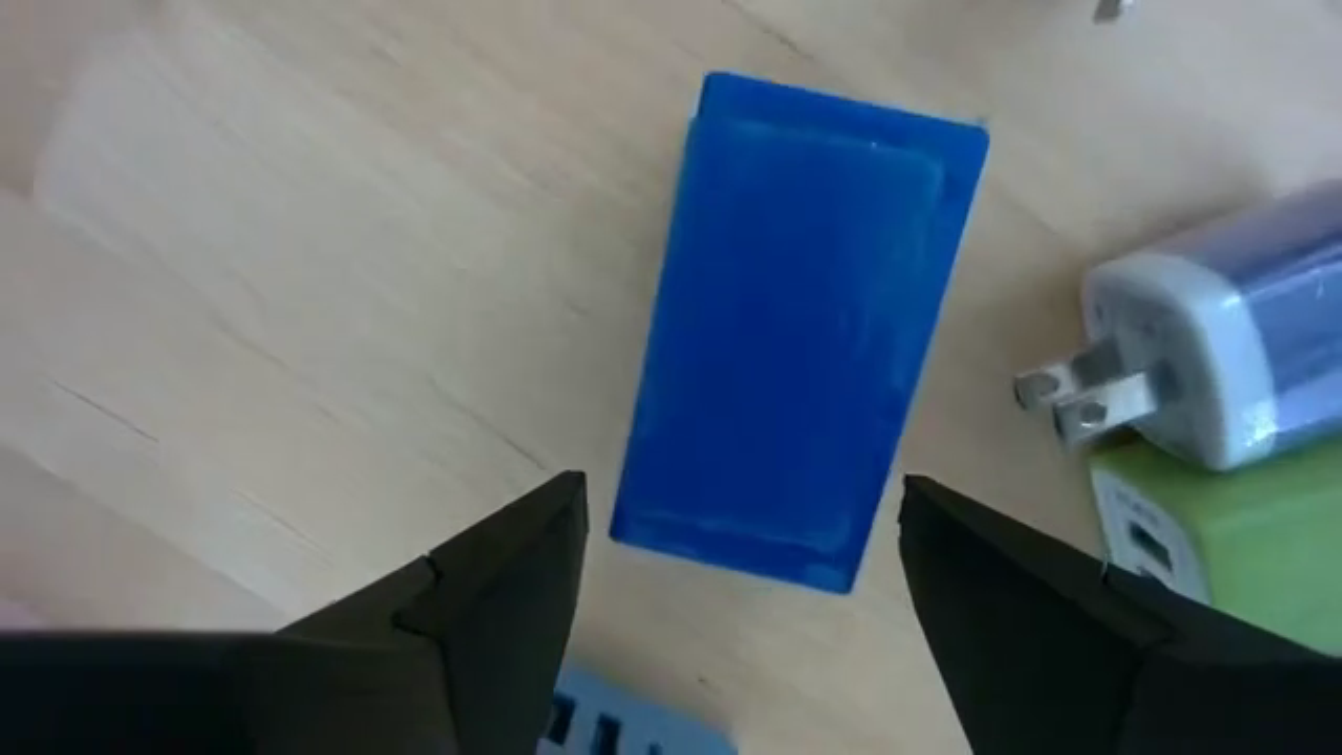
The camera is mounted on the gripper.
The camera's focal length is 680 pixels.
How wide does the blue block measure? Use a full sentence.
A gripper closing on the blue block needs an opening of about 35 mm.

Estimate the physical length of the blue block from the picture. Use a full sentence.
The real-world length of the blue block comes to approximately 61 mm.

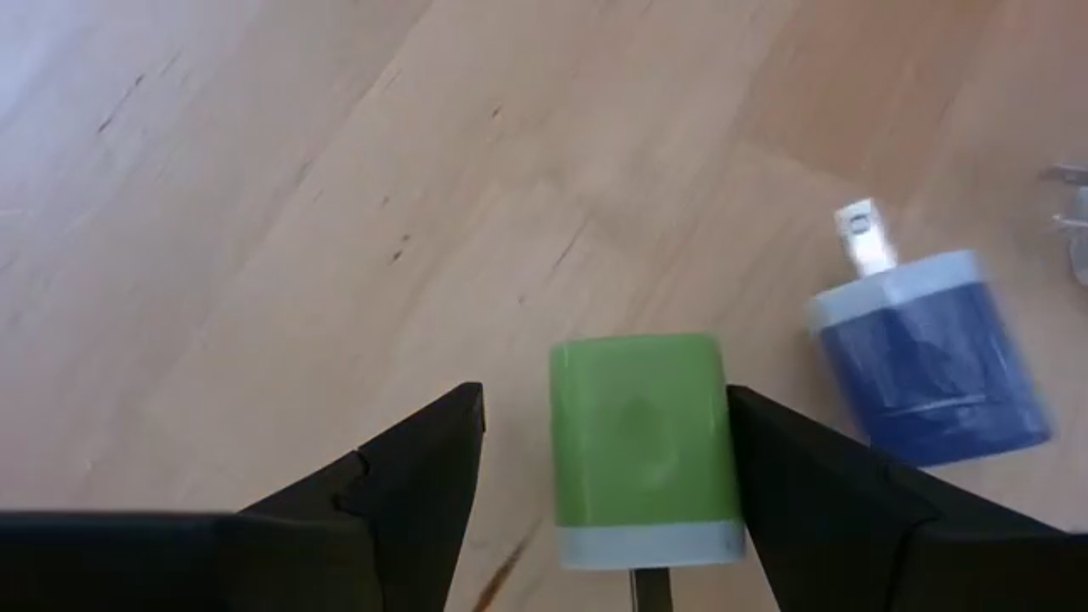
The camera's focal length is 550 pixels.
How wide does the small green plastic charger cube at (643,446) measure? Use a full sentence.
A gripper closing on the small green plastic charger cube at (643,446) needs an opening of about 30 mm.

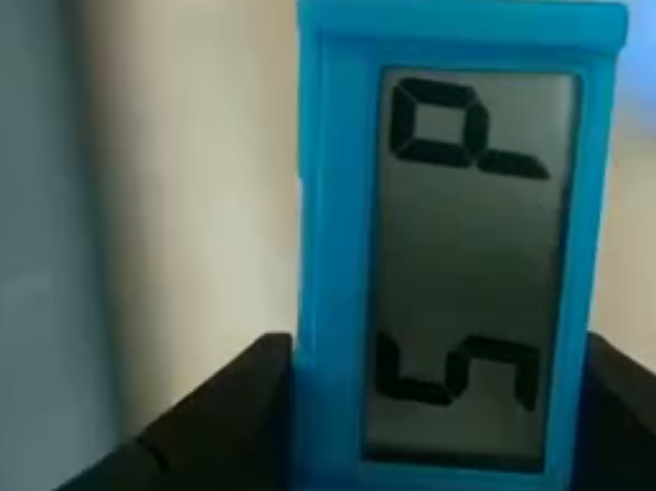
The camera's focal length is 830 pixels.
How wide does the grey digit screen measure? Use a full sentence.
A gripper closing on the grey digit screen needs an opening of about 20 mm.

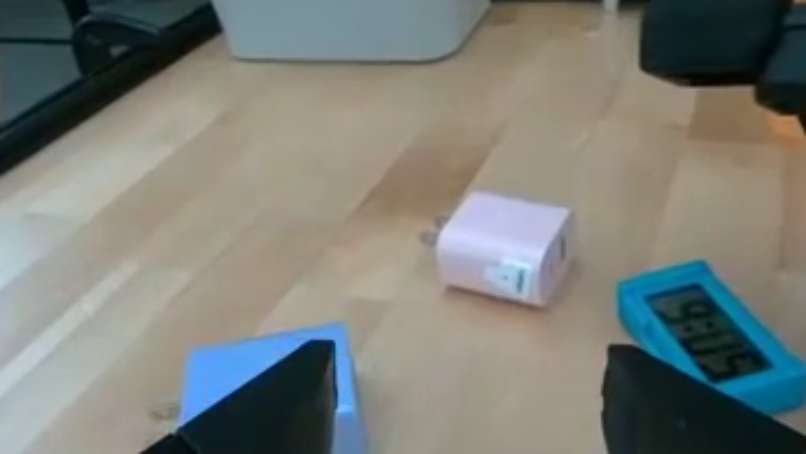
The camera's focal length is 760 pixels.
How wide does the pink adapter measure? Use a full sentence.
A gripper closing on the pink adapter needs an opening of about 51 mm.

